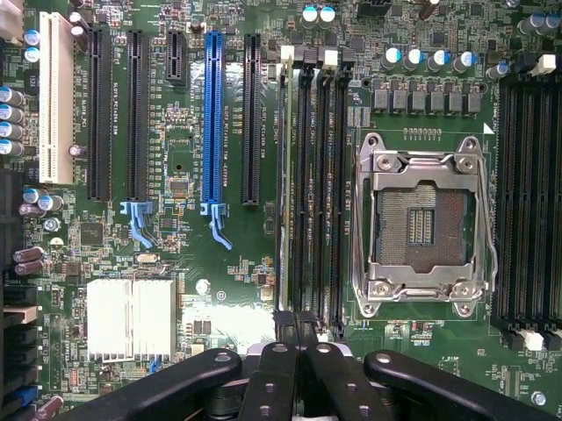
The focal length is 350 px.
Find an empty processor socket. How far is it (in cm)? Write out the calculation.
Location: (423, 224)
Opposite edges: (422, 301), (425, 151)
Span in pixels = √((425 - 422)² + (301 - 151)²) = 150 px
Actual span ≈ 8.4 cm
Distance from the camera = focal length × actual span / span in pixels = 350 × 8.4 / 150 = 19.6 cm
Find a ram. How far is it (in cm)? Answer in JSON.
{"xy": [283, 184], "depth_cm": 19.2}
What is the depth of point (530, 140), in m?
0.196
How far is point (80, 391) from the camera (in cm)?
19.3
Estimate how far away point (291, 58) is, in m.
0.174
